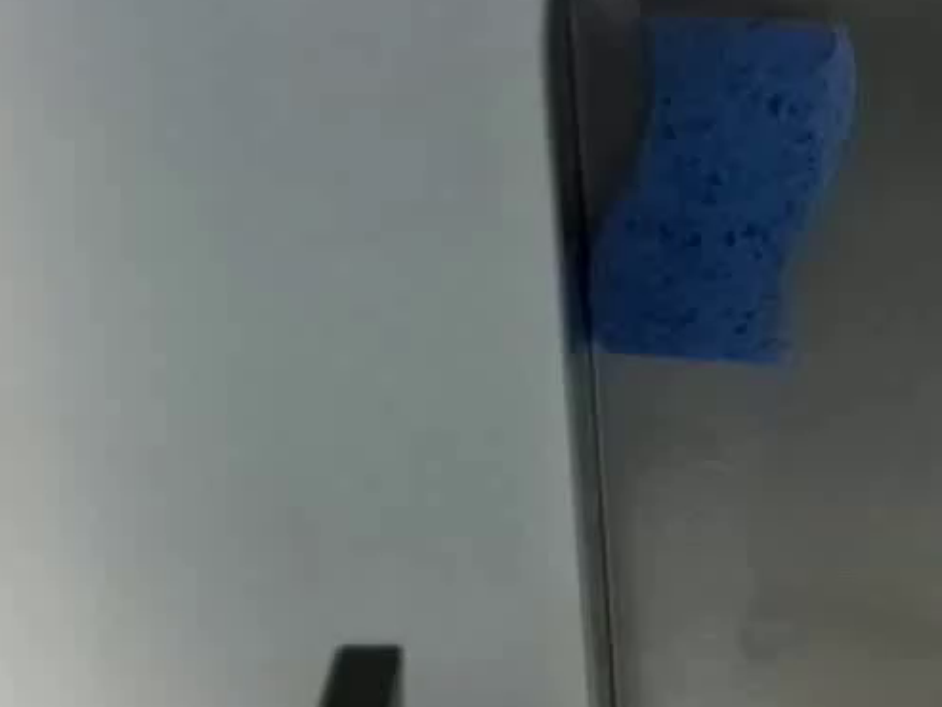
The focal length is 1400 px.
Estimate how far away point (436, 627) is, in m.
0.369
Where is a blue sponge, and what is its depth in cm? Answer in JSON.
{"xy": [753, 77], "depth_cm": 31.3}
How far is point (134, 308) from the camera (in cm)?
34.9
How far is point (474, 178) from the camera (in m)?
0.329
